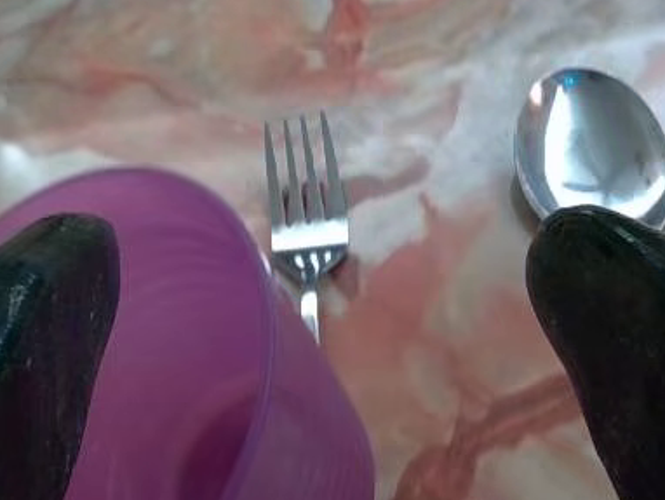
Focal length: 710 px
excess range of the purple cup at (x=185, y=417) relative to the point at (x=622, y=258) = 3.9 inches.
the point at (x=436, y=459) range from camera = 6.9 inches.
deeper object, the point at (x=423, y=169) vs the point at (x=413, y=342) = The point at (x=423, y=169).
